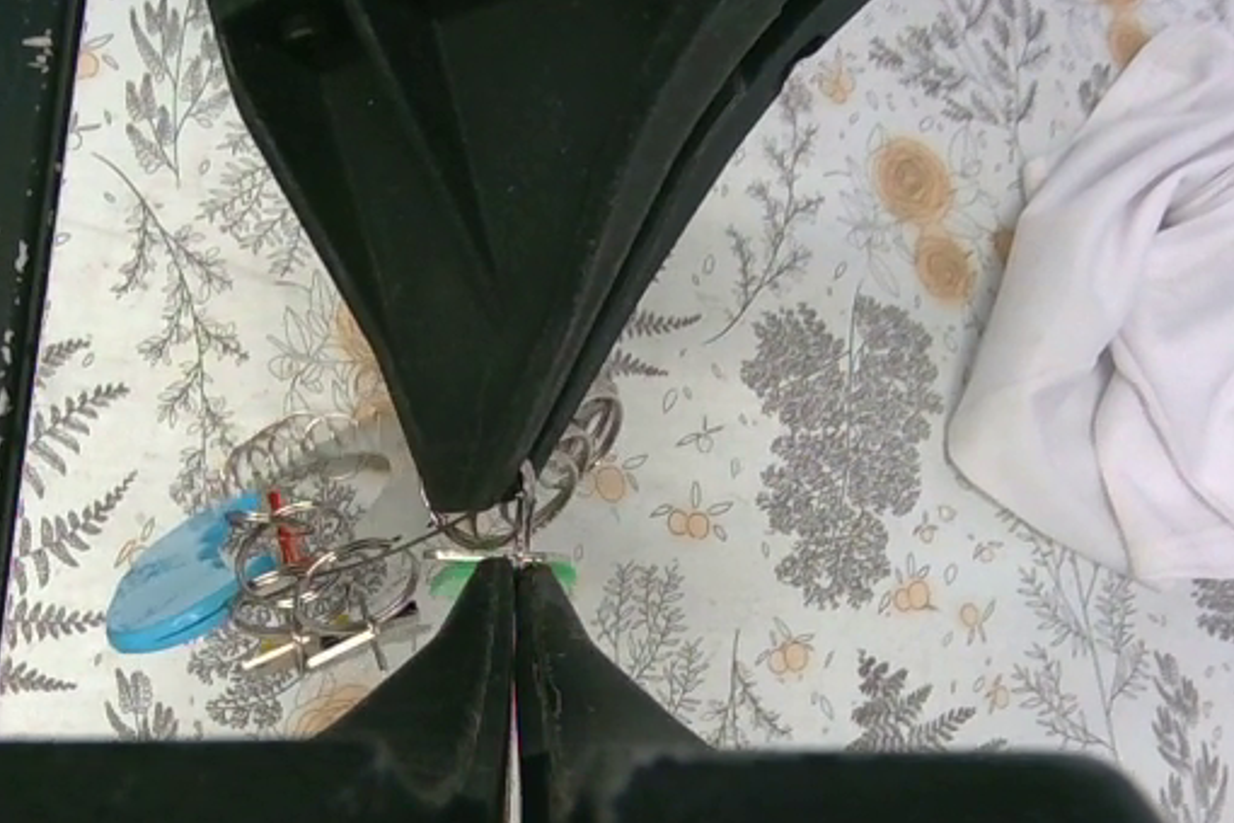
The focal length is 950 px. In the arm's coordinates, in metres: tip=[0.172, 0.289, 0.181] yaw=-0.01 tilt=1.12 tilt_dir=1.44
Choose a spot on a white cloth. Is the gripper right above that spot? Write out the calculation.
White cloth: at (1123, 410)
Spot straight below the gripper: (393, 641)
Gap right in the image ~ 0.300 m
Gap up in the image ~ 0.098 m
Image right, in the arm's axes = (cos(yaw), sin(yaw)) = (cos(-0.01), sin(-0.01)) = (1.000, -0.010)
Image up, in the arm's axes = (-sin(yaw), cos(yaw)) = (0.010, 1.000)
Move = gap right * image right + gap up * image up = 0.300 * (1.000, -0.010) + 0.098 * (0.010, 1.000) = (0.301, 0.095) m
Goal = tip + move = (0.172, 0.289) + (0.301, 0.095) = (0.473, 0.384) m
Length of the move = sqrt(0.301**2 + 0.095**2) = 0.316 m
Lined up (within 0.02 m)? 0.316 >= 0.02, so no
